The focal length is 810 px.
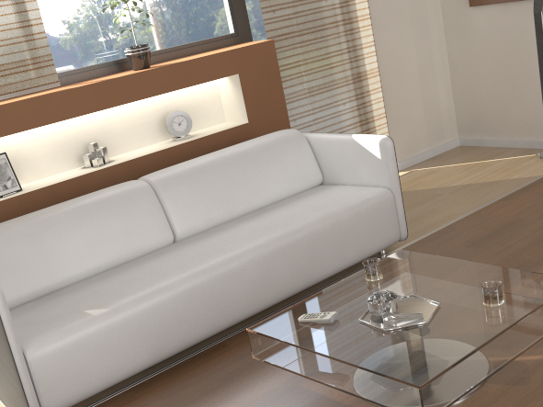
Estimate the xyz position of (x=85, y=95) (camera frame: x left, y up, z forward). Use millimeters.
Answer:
(1015, 594, 4554)

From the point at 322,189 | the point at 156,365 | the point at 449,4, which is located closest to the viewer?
the point at 156,365

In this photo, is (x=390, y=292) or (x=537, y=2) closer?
(x=390, y=292)

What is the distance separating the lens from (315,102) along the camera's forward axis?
5.68m

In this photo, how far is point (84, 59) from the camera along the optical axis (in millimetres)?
4904

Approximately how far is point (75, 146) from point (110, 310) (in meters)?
1.64

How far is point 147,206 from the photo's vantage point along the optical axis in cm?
418

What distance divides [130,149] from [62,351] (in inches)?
77.1

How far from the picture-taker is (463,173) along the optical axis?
5840mm

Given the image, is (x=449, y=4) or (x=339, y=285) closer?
(x=339, y=285)

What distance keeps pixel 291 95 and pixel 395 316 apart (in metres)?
2.86

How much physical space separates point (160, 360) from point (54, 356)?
49 centimetres

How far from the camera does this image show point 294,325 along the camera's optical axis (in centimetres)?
309

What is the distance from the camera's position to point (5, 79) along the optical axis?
436cm

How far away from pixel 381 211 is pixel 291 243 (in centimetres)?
64

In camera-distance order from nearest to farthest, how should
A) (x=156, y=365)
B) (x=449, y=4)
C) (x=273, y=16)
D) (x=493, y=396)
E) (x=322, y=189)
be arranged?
(x=493, y=396) < (x=156, y=365) < (x=322, y=189) < (x=273, y=16) < (x=449, y=4)

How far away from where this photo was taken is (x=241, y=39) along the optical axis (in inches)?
218

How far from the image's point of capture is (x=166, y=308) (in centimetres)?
358

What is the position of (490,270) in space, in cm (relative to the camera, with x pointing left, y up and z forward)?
(-88, -27, 322)

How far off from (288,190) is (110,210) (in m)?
1.07

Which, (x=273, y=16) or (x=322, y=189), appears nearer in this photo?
(x=322, y=189)

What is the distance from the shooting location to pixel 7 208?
14.2 feet

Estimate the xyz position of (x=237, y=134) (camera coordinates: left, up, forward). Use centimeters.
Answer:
(21, 44, 520)
